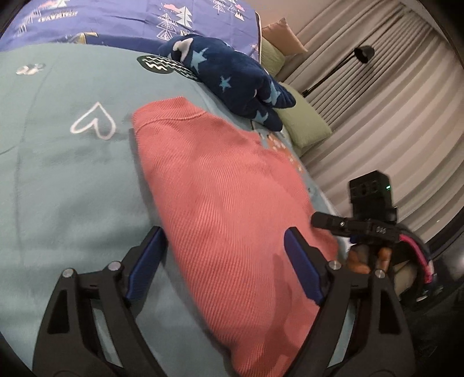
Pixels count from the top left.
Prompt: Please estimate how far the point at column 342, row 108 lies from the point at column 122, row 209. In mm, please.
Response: 1376

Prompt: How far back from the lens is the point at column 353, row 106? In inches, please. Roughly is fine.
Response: 36

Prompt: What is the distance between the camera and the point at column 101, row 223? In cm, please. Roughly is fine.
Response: 8

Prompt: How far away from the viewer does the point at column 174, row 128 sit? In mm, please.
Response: 135

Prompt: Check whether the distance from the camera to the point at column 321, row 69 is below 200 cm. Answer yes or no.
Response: yes

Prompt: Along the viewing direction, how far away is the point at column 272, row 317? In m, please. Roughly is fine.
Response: 0.09

